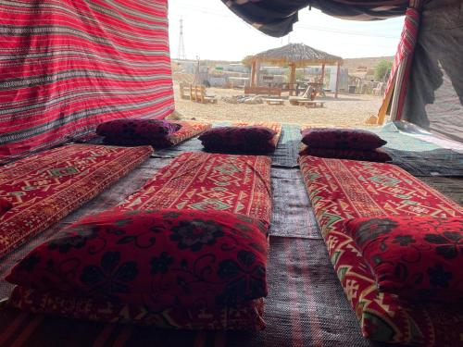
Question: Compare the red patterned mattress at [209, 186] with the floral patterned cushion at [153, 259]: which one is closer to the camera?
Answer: The floral patterned cushion is closer to the camera.

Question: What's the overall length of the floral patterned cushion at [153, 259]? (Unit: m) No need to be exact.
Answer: 0.7 m end to end.

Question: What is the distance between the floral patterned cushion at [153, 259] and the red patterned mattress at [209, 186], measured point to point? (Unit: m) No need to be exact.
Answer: Best guess: 0.6 m.

